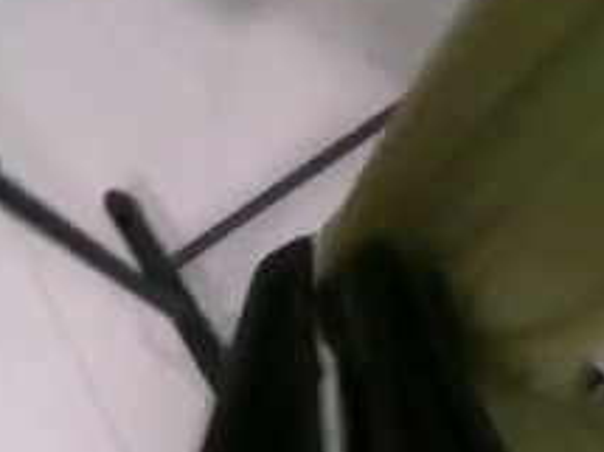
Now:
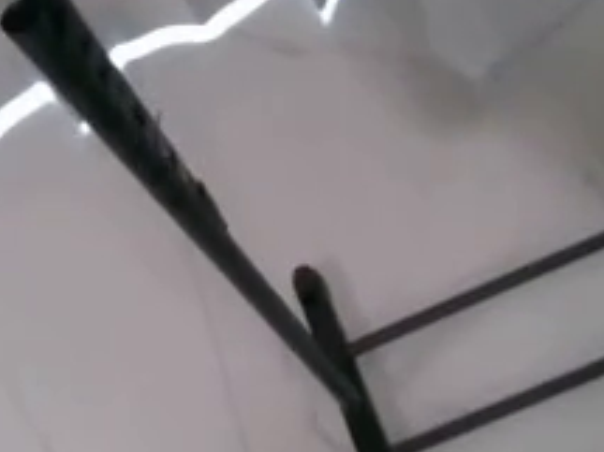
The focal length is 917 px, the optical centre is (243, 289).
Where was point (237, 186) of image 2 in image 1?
[35, 121]
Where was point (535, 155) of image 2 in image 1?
[318, 41]
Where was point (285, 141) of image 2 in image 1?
[74, 68]
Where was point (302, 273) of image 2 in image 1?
[111, 197]
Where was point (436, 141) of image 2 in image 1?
[223, 43]
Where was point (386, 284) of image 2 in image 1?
[200, 192]
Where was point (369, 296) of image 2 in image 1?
[183, 206]
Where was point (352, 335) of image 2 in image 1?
[172, 249]
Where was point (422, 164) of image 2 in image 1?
[213, 67]
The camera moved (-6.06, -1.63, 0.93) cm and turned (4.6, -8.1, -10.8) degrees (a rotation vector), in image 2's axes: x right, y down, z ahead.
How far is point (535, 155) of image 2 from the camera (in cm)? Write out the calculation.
Same point in image 1: (318, 41)
Lens distortion: small
Without the rotation = (318, 41) rotated by (-4.6, 8.1, 10.8) degrees = (487, 144)
Shift in x = 487 - 535 = -48 px
Pixels from centre = 487 - 243 = 244 px
Depth = (focal length * move right - pixels from centre * move ahead) / shift = (917 * (-6.06) - 244 * 0.93) / (-48) = (-5557.02 - 226.92) / (-48) = -5783.94 / (-48) = 120.5 cm
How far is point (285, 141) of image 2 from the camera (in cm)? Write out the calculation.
Same point in image 1: (74, 68)
Lens distortion: small
Without the rotation = (74, 68) rotated by (-4.6, 8.1, 10.8) degrees = (243, 132)
Shift in x = 243 - 285 = -42 px
Pixels from centre = 243 - 243 = 0 px
Depth = (focal length * move right - pixels from centre * move ahead) / shift = (917 * (-6.06) - 0 * 0.93) / (-42) = (-5557.02 - 0) / (-42) = -5557.02 / (-42) = 132.3 cm
